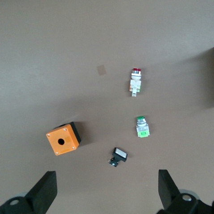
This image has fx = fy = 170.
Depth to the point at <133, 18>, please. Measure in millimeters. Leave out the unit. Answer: 497
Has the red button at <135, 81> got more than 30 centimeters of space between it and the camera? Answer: yes
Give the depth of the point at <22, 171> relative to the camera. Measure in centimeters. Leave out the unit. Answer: 65.4
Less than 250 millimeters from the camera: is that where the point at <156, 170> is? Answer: no
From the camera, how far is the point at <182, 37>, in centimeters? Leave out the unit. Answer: 49.1
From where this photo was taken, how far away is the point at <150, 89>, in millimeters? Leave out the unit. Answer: 535
